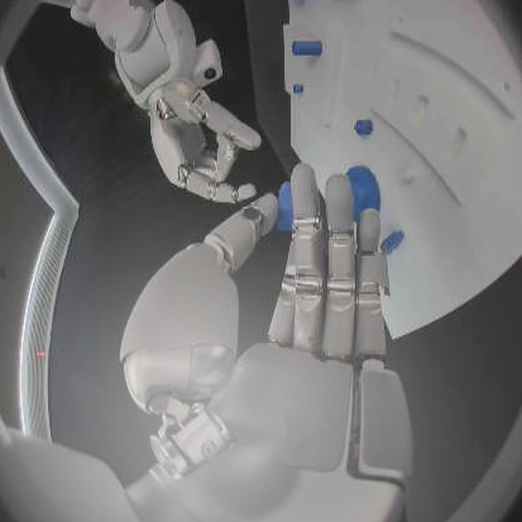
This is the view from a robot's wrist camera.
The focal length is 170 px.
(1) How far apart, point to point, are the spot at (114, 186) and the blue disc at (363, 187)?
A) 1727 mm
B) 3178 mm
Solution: A)
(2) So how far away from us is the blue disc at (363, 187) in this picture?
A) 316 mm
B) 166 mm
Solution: B)
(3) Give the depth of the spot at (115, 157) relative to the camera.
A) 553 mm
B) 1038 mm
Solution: B)
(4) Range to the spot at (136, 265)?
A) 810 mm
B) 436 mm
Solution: A)
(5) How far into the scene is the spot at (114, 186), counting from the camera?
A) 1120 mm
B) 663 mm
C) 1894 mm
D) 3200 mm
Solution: A)
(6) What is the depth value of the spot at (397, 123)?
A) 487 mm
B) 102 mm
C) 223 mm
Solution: B)
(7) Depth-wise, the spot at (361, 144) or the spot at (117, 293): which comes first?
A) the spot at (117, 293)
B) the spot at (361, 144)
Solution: B)
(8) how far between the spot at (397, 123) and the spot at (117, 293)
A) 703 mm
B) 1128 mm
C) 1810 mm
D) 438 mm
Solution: B)
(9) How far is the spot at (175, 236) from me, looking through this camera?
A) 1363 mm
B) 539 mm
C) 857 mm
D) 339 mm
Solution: C)
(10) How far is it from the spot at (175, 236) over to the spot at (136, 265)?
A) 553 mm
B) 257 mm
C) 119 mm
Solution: B)
